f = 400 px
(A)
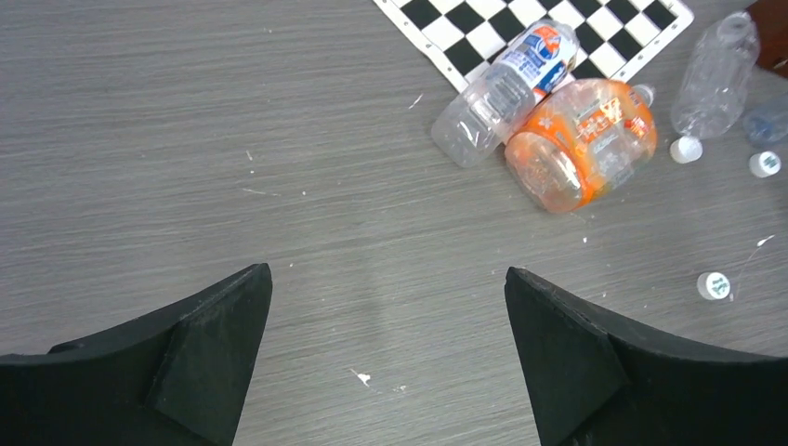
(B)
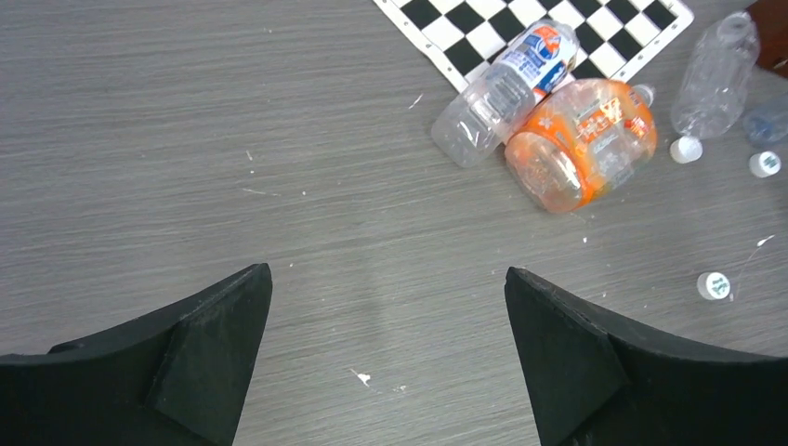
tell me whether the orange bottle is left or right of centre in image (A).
Right.

